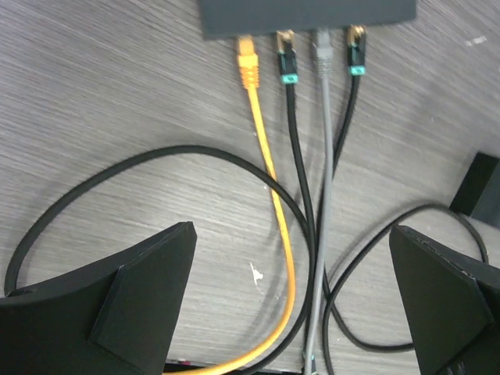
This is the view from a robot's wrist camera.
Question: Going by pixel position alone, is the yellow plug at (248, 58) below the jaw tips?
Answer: No.

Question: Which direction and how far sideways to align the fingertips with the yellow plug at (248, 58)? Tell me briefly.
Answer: Approximately 3.0 centimeters left.

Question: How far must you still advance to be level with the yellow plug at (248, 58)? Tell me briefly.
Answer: It's 13.2 centimeters.

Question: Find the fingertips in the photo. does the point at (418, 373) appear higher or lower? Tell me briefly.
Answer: In the photo, the point at (418, 373) appears lower than the fingertips.

